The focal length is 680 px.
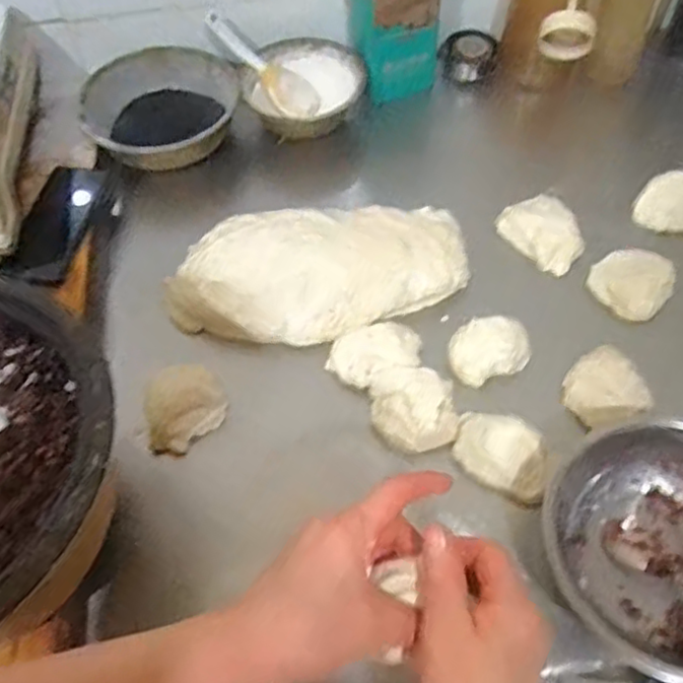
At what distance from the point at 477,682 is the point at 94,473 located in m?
0.263

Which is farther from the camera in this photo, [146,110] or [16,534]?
[146,110]

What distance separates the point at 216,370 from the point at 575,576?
383 millimetres

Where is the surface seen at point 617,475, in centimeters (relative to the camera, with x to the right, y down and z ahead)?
(24.6, 12.0, 59.9)

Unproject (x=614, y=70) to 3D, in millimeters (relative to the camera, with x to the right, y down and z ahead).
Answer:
(359, -356, 888)

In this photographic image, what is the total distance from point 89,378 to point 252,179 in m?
0.506

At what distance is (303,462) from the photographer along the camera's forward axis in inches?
25.34

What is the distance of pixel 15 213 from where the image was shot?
76.0 centimetres

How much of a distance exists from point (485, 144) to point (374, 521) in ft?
2.384

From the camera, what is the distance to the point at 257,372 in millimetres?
680

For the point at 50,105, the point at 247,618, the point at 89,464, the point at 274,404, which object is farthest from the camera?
the point at 50,105

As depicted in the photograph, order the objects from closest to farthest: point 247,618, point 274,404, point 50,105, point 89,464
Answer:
point 247,618 < point 89,464 < point 274,404 < point 50,105

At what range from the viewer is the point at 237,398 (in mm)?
667

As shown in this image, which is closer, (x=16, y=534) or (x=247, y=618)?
(x=247, y=618)

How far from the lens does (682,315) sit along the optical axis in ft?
2.290

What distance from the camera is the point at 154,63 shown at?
3.016ft

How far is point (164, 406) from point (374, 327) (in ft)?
0.707

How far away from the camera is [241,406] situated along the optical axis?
665 mm

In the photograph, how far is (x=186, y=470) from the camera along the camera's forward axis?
2.127ft

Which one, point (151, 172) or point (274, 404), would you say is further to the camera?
point (151, 172)

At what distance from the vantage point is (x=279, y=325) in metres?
0.678

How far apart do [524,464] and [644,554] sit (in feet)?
0.405

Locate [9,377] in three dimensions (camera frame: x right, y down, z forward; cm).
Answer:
(-23.9, 2.6, 49.0)
